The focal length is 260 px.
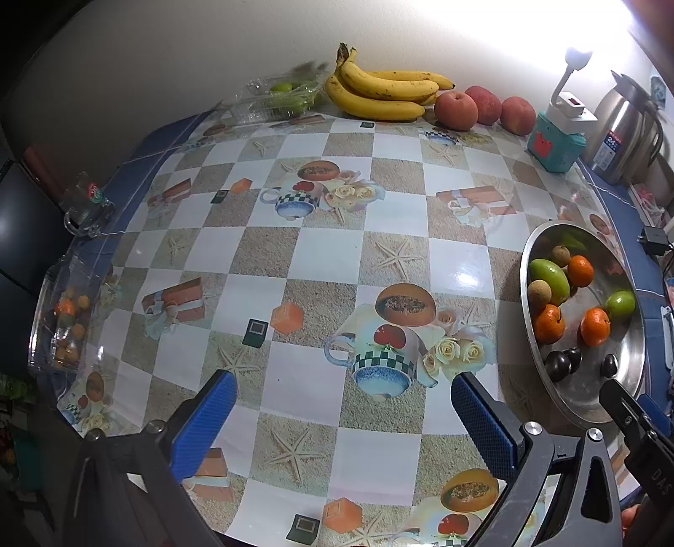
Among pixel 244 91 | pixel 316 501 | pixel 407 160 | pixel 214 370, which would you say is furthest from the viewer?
pixel 244 91

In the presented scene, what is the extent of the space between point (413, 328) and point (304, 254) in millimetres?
126

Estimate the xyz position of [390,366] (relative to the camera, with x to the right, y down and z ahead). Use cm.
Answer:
(4.0, 5.8, 20.2)

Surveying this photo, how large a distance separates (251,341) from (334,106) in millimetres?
425

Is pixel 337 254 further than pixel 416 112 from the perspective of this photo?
No

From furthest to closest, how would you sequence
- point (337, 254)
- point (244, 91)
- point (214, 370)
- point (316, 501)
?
point (244, 91) → point (337, 254) → point (214, 370) → point (316, 501)

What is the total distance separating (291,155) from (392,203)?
16.6 centimetres

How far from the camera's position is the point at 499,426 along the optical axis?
67mm

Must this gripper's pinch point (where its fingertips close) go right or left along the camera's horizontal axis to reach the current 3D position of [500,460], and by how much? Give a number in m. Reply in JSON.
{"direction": "right", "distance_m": 0.052}

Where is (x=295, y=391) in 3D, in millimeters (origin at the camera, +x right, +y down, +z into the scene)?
(-38, 78, 200)

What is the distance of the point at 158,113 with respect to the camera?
438 millimetres

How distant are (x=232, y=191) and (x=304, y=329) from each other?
0.716ft

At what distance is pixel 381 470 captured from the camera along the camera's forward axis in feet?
0.55

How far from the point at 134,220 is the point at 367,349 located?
1.366 ft

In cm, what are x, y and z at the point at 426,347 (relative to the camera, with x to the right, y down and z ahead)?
(7.1, 4.4, 20.7)

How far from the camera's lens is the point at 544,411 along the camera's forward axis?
0.17 m

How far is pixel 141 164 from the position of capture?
15.54 inches

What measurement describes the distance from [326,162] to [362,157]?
0.05 metres

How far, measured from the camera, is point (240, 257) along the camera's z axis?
0.846 feet

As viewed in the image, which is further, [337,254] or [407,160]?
[407,160]

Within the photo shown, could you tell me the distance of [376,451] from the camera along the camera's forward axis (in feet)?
0.57

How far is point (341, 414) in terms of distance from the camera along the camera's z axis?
0.19 metres

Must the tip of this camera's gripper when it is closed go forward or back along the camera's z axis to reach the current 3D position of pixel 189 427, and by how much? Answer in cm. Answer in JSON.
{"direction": "back", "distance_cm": 6.5}

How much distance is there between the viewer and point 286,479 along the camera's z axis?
0.552 feet

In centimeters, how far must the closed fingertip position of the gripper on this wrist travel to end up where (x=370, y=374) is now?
7.9

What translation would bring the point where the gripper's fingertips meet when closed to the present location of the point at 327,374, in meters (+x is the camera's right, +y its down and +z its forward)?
(-0.011, 0.029, 0.073)

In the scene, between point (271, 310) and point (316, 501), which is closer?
point (316, 501)
